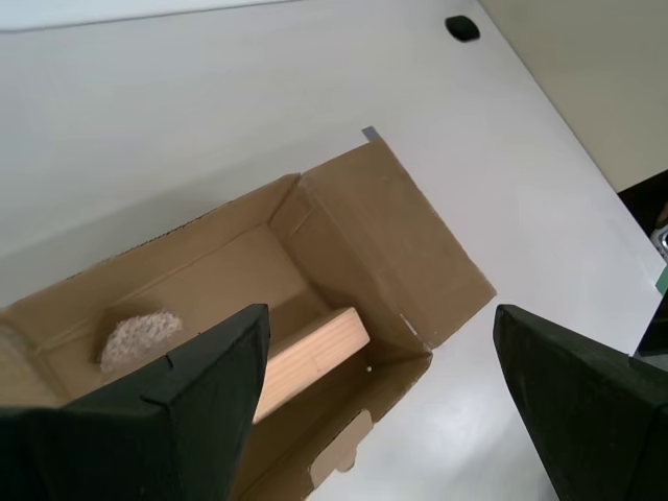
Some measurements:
What depth would a depth sensor at the camera report for point (311, 378)?
Answer: 13.2 inches
Find the depth of point (289, 205).
Answer: 15.3 inches
What's the distance to point (195, 284) from the camera position?
Answer: 15.0 inches
